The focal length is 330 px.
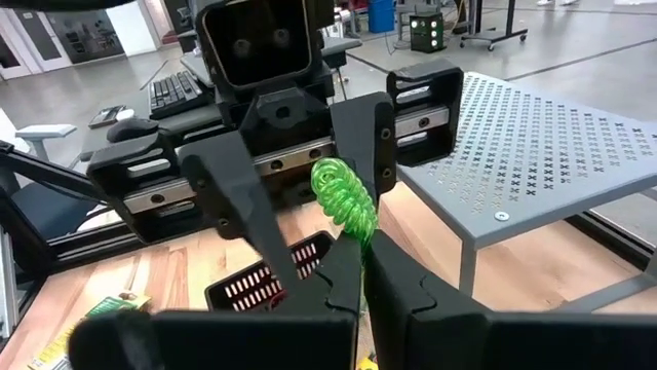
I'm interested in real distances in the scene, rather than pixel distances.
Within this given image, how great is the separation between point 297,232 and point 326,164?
0.411 m

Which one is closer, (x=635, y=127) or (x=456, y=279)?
(x=635, y=127)

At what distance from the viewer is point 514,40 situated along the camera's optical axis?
4.208 metres

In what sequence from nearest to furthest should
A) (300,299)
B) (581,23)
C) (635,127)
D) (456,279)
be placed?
(300,299)
(635,127)
(456,279)
(581,23)

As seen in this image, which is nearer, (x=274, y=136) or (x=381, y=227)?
(x=274, y=136)

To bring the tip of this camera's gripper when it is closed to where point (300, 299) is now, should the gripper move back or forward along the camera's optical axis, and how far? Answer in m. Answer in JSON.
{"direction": "back", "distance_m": 0.048}

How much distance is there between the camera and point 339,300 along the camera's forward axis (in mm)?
61

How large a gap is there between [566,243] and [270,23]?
1.408 feet

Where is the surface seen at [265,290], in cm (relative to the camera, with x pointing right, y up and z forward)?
(-7.5, -12.2, 39.3)

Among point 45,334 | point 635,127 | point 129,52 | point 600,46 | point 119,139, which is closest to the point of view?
point 635,127

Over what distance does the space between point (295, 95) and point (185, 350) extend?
13.9 centimetres

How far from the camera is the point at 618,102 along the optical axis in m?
2.477

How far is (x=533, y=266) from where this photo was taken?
15.03 inches

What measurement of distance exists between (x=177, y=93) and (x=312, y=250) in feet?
2.620

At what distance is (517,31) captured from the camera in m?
4.242

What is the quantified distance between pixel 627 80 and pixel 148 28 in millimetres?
6248

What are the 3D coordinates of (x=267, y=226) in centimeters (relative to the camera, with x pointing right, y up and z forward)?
(-2.3, -1.5, 12.6)

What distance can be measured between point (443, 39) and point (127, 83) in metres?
4.275

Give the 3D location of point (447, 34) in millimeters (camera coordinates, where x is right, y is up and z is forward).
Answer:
(1645, 2119, 4612)

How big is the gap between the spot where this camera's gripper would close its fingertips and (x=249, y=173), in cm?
5.8

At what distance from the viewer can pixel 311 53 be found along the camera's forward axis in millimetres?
162

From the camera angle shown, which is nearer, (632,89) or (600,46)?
(632,89)

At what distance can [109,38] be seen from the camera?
17.415ft

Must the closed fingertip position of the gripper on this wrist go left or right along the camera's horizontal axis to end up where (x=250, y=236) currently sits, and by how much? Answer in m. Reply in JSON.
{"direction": "left", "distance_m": 0.040}

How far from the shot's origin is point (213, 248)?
50.9cm

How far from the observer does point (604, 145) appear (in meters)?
0.288

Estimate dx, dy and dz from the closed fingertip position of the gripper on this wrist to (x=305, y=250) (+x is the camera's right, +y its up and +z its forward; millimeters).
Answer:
(-39, -59, 296)
